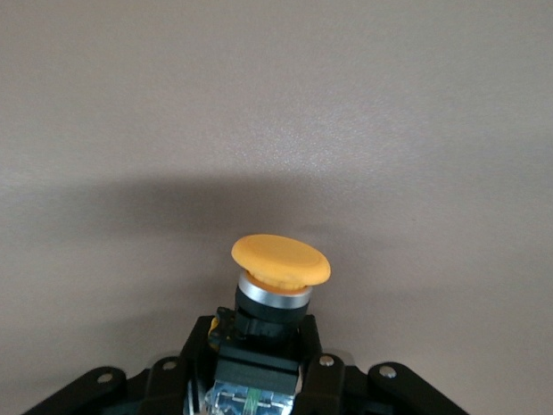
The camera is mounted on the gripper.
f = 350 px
Please determine how far apart pixel (162, 153) and pixel (322, 378) are. Use centimetres.
11.3 cm
How far from the camera would you say pixel (514, 302) is in centimetres?
16.7 cm
Camera distance of pixel (162, 153) in centimetres?
15.6 cm
Which one is more distant from the lens: pixel (322, 378) or pixel (9, 24)?
Pixel (9, 24)
Could you estimate how far pixel (402, 104) is from the camera in centimetres?
15.7 cm
